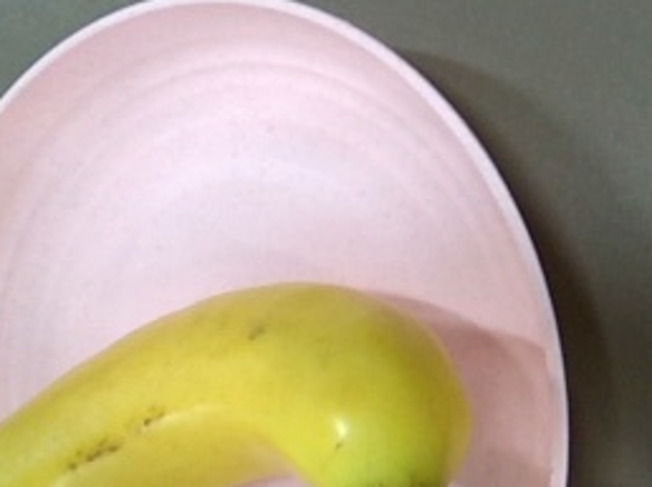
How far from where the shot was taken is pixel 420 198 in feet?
0.735

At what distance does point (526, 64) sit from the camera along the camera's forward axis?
0.724ft

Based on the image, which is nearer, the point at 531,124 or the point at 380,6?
the point at 531,124

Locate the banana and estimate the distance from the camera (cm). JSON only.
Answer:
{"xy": [165, 450], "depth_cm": 19.2}

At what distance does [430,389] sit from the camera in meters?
0.168

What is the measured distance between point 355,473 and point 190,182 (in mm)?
126

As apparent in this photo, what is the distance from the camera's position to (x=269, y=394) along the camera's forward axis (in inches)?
6.88

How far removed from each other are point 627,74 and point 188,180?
119 mm

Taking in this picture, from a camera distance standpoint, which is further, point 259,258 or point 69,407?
point 259,258

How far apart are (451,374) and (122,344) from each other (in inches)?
2.86

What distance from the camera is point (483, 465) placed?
21.4cm

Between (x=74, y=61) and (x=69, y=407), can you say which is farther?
(x=74, y=61)

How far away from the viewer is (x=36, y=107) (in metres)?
0.275

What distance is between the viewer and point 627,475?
0.205 m

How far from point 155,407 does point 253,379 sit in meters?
0.025

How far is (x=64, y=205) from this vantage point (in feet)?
0.931

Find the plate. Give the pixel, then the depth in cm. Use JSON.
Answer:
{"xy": [155, 162], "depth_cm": 27.0}

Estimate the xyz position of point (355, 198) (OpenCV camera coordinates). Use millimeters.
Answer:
(8, -11, 237)

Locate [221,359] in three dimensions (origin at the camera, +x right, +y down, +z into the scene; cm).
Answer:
(-1.9, 2.1, 18.5)
